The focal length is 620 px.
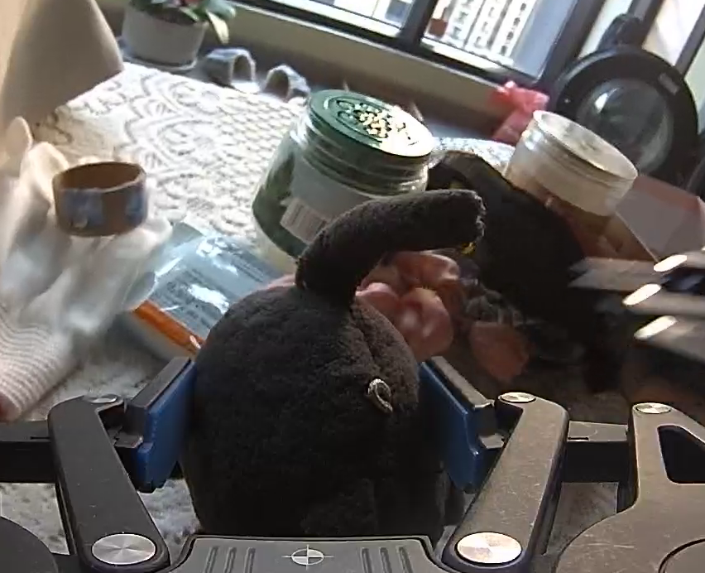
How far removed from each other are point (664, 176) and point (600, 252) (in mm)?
1685

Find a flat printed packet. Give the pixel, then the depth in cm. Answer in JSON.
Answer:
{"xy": [192, 282], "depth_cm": 25.9}

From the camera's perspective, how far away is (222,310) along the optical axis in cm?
25.4

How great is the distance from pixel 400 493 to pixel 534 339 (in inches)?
8.15

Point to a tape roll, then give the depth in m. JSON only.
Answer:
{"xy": [98, 199], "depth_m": 0.251}

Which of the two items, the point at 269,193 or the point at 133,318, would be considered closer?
the point at 133,318

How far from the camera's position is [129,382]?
224 mm

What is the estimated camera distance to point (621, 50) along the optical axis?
1665mm

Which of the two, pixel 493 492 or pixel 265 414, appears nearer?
pixel 493 492

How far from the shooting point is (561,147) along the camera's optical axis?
33.9 cm

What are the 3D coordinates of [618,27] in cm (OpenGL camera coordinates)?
(105.5, 96.9, -210.0)

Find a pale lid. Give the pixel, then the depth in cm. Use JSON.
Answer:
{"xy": [577, 170], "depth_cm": 33.7}

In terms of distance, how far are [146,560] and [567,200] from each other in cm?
32.8

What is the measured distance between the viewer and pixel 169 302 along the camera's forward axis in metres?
0.245

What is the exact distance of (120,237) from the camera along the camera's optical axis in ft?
0.849

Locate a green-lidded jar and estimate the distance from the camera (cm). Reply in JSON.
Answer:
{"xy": [345, 170], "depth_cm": 28.1}

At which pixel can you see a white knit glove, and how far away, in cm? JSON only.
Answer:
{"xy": [14, 311], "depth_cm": 20.8}

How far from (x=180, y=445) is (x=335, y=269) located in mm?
48

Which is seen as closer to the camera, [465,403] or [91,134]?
[465,403]

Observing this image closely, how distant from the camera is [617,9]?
219.1cm

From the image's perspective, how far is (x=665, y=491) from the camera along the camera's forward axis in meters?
0.072

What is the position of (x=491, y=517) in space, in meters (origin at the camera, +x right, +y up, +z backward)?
(0.017, -0.029, -0.072)

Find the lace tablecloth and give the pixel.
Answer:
[179, 137]
